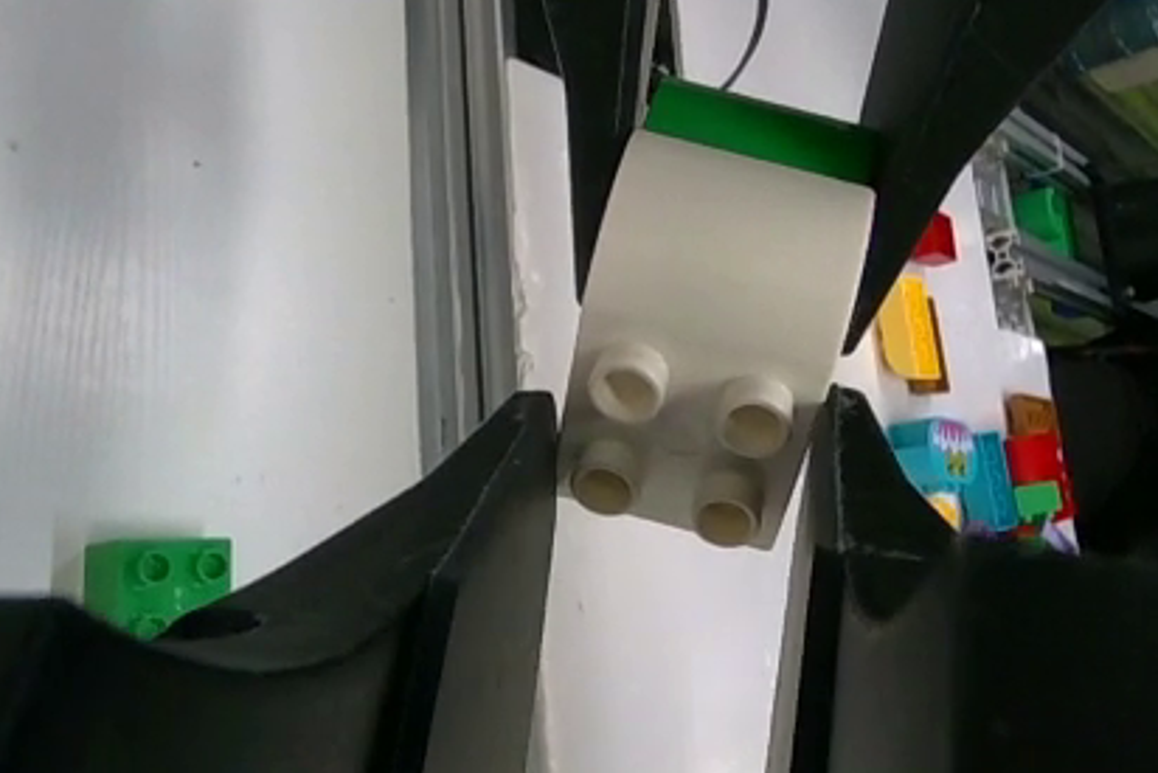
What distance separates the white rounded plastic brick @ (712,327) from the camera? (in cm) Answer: 13.5 cm
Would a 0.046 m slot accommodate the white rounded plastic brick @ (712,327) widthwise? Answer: Yes
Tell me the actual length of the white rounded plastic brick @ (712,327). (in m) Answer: 0.048 m
